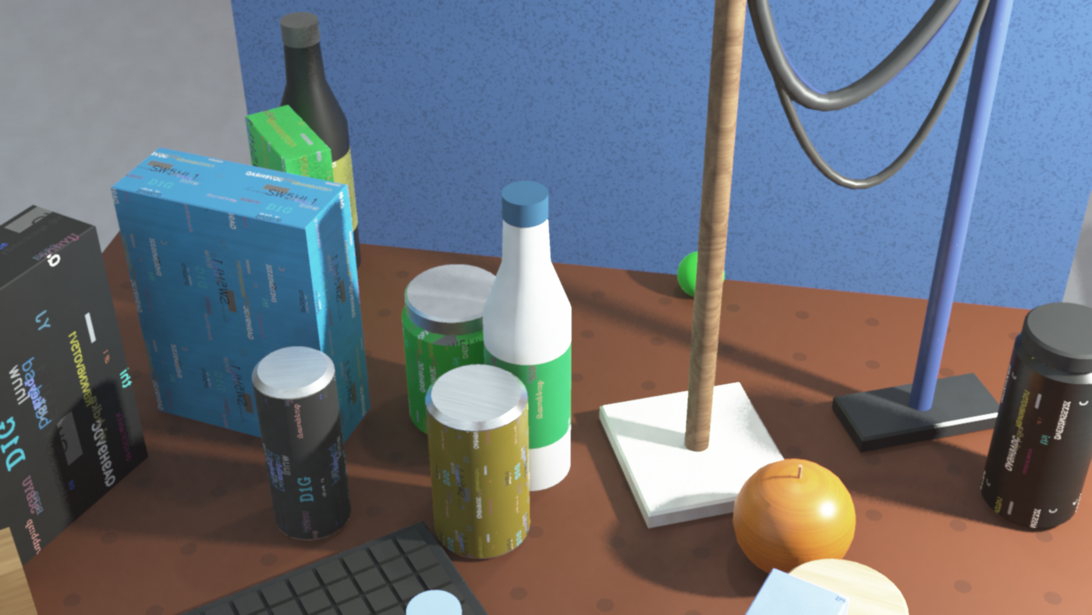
The range from the camera to the can located at [479, 460] is 89.8 cm.
The 3D distance between the surface at [449, 610] and the jar located at [1044, 420] comes to 41.5 cm.
The surface at [462, 167] sits 159.3 cm from the camera.
